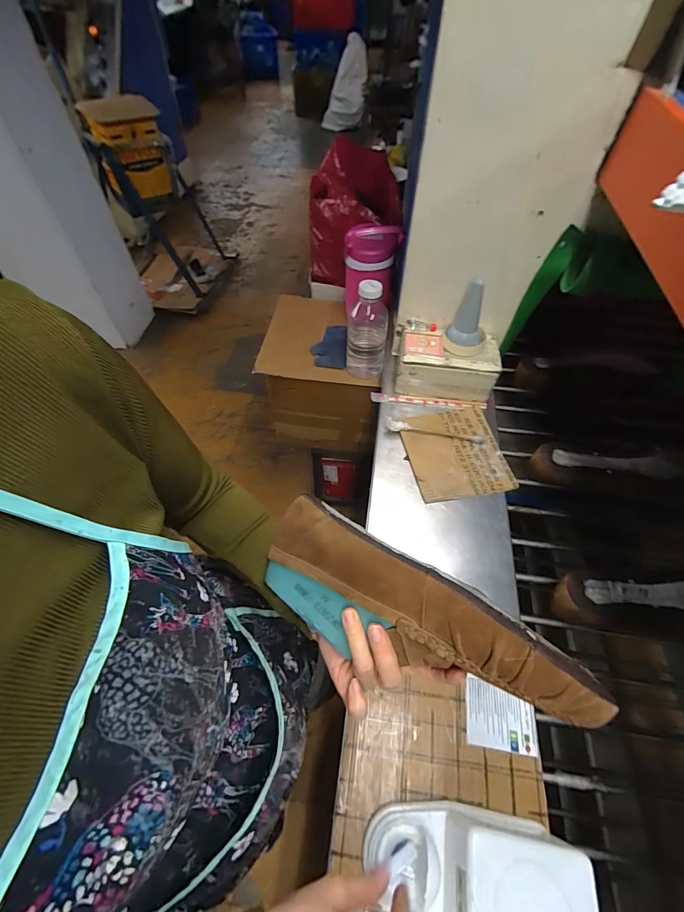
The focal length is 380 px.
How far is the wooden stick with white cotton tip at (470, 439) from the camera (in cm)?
72.3
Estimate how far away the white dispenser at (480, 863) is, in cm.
35.2
